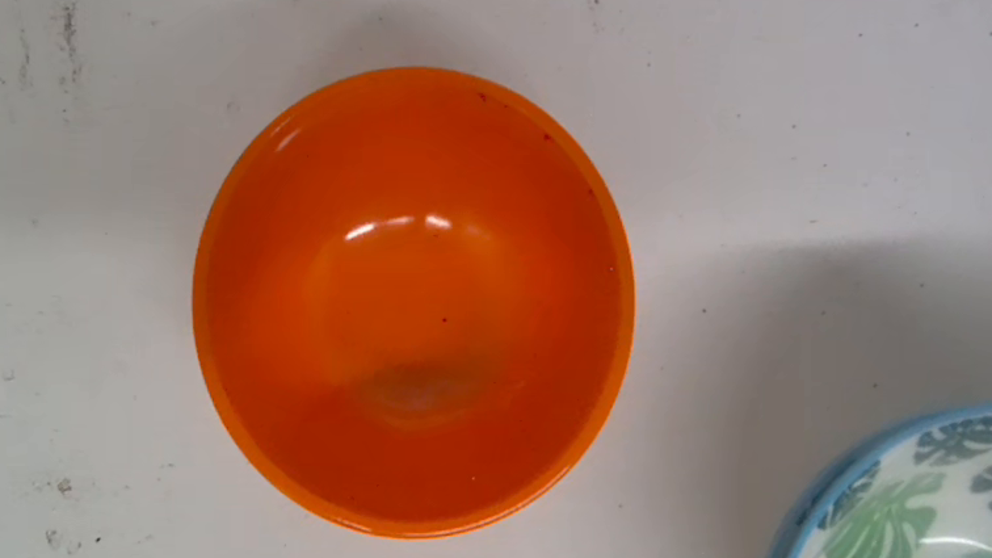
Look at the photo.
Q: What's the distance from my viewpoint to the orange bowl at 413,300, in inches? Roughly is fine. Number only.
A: 11
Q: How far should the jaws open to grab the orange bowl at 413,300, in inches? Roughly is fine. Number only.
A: 4
